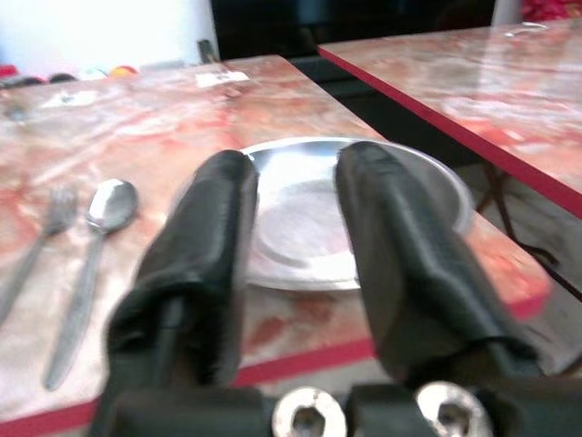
Checking the spot at (556, 382) against the spot at (429, 88), the one with less depth is the spot at (556, 382).
Between the spot at (326, 330) and the spot at (393, 394), the greater distance from the camera belongs to the spot at (326, 330).
The camera sees the spot at (494, 121) at a depth of 0.40m.
The spot at (454, 190) is at a depth of 0.23m.
The scene depth at the spot at (34, 312) is 0.21m.
A straight line from the spot at (454, 190) to the spot at (556, 382) would be 0.19m long.
